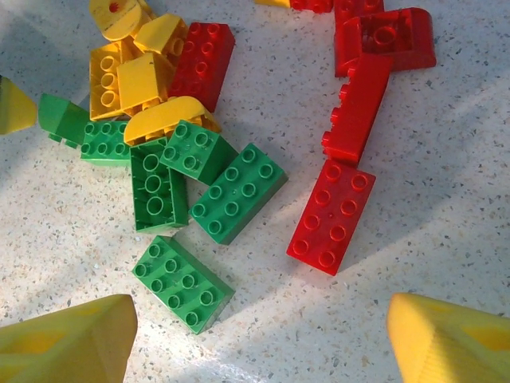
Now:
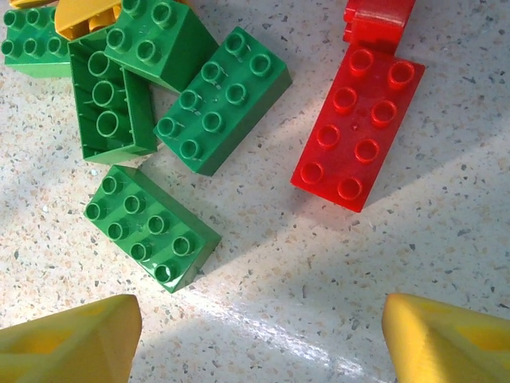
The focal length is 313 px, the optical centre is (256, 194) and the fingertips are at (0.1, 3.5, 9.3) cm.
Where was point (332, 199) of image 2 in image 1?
[315, 265]
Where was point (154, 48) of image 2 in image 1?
[195, 161]
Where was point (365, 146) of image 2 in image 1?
[337, 229]
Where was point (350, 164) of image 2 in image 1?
[327, 242]
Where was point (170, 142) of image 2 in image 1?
[200, 221]
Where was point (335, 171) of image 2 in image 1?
[316, 246]
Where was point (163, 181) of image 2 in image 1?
[192, 247]
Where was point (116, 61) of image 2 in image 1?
[167, 165]
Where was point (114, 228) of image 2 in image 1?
[155, 283]
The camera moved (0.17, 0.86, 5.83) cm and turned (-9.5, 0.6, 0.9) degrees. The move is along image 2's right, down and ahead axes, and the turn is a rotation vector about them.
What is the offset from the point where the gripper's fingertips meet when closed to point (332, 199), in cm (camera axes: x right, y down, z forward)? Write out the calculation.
Match in image 1: (315, 265)
Lens distortion: small
Corrected for the turn = (315, 265) rotated by (9.5, -0.6, -0.9) degrees = (311, 211)
Shift in x = 311 − 332 = -21 px
Pixels from centre = 311 − 256 = 55 px
Depth = (focal length × move right − pixels from centre × move ahead) / shift = (313 × 0.17 − 55 × 5.83) / (-21) = (53.21 − 320.65) / (-21) = -267.44 / (-21) = 12.7 cm
Right of the camera = (x − centre x) × depth / focal length = (332 − 256) × 12.7 / 313 = 3.1 cm
Down from the camera = (y − centre y) × depth / focal length = (199 − 194) × 12.7 / 313 = 0.2 cm
From the fingertips = (right, down, depth) − fingertips = (3.1, 0.2, 12.7) − (0.1, 3.5, 9.3) = (3.0, -3.3, 3.4) cm
Between the fingers? no
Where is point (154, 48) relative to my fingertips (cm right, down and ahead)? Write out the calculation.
Match in image 1: (195, 161)
Lens distortion: small
Corrected for the turn = (195, 161) rotated by (9.5, -0.6, -0.9) degrees = (189, 108)
Shift in y = 108 − 48 = 60 px
Pixels from centre = 108 − 194 = -86 px
Depth = (focal length × move down − pixels from centre × move ahead) / shift = (313 × 0.86 − (-86) × 5.83) / 60 = (269.18 − (-501.38)) / 60 = 770.56 / 60 = 12.8 cm
Right of the camera = (x − centre x) × depth / focal length = (154 − 256) × 12.8 / 313 = -4.2 cm
Down from the camera = (y − centre y) × depth / focal length = (48 − 194) × 12.8 / 313 = -6.0 cm
From the fingertips = (right, down, depth) − fingertips = (-4.2, -6.0, 12.8) − (0.1, 3.5, 9.3) = (-4.3, -9.5, 3.5) cm
Between the fingers? no
